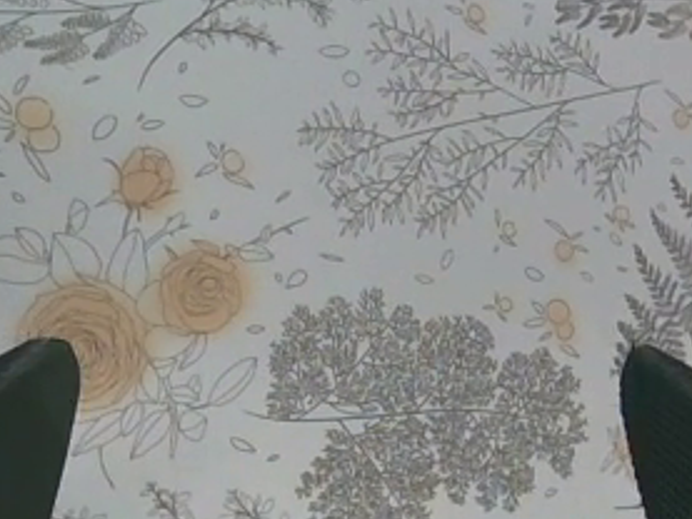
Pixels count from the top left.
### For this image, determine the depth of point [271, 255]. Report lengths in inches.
Roughly 12.7 in.

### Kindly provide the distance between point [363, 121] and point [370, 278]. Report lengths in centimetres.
Roughly 5.5 cm.

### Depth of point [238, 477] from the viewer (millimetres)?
Roughly 311 mm.

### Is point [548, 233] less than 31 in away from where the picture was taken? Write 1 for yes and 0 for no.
1

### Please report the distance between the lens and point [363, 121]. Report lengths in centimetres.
Roughly 34.5 cm.

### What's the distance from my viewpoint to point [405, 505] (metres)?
Roughly 0.336 m.

